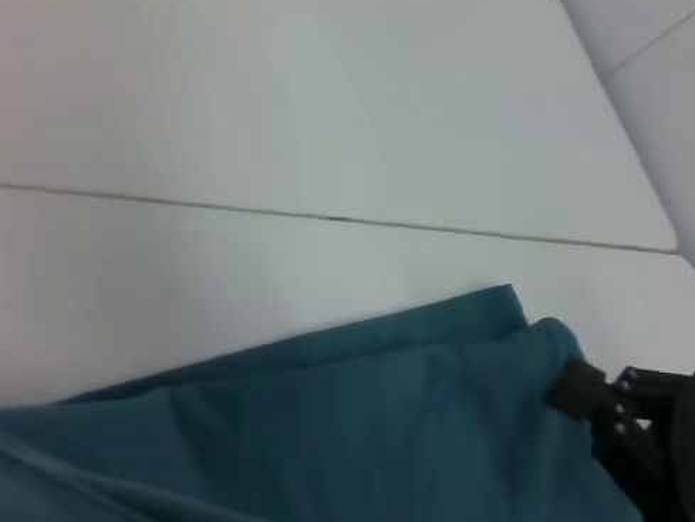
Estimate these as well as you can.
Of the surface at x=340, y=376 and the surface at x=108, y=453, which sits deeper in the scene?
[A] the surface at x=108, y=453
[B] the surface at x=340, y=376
[B]
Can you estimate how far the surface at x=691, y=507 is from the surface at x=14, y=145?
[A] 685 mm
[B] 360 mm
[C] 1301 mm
[B]
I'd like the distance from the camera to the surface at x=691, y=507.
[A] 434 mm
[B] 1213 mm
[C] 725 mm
[A]
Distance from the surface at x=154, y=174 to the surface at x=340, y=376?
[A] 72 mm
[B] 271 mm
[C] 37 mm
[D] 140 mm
[D]
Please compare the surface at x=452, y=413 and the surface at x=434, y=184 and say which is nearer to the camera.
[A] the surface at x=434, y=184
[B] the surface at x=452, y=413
[B]
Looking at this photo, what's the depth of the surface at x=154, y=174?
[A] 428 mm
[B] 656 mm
[A]
